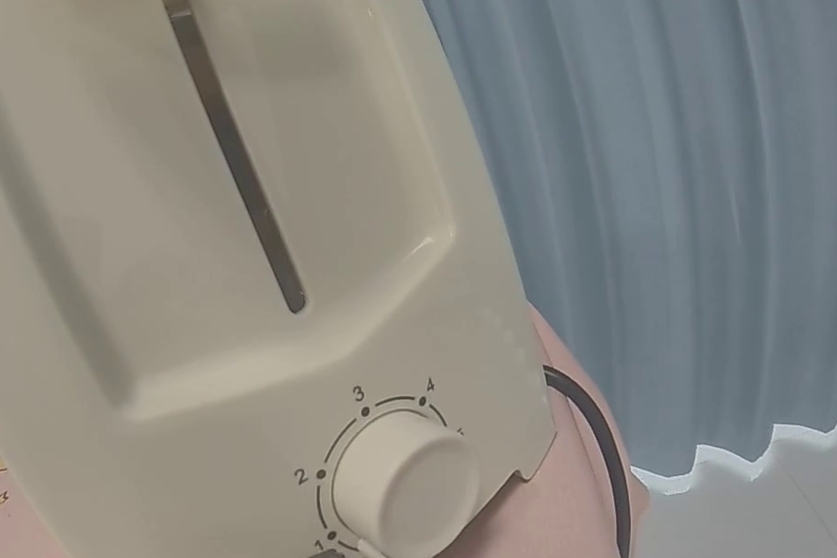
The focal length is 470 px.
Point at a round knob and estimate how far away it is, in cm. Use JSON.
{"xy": [403, 479], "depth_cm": 8.4}
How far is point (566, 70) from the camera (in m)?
0.61
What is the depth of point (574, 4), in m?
0.56
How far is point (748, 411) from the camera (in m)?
0.80
